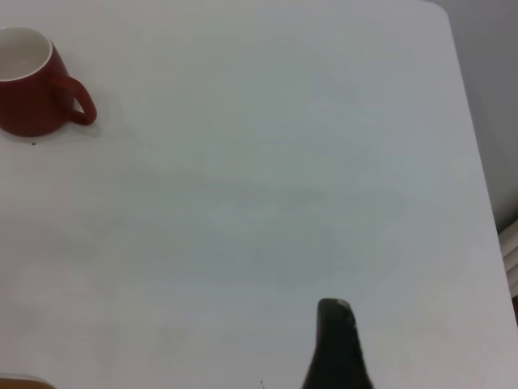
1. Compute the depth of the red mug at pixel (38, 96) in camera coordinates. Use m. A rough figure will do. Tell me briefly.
About 0.50 m.
